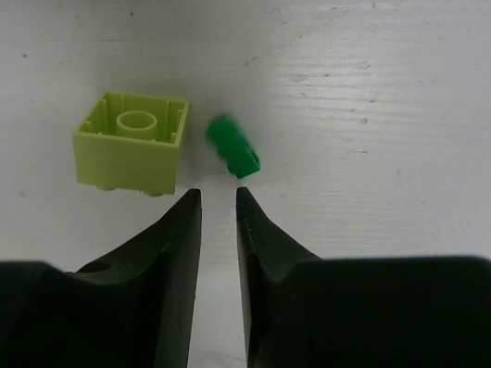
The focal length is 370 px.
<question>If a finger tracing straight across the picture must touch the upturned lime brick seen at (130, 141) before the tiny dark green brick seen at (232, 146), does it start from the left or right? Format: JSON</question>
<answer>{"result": "left"}</answer>
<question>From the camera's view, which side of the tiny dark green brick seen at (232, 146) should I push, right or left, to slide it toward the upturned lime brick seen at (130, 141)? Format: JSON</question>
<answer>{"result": "right"}</answer>
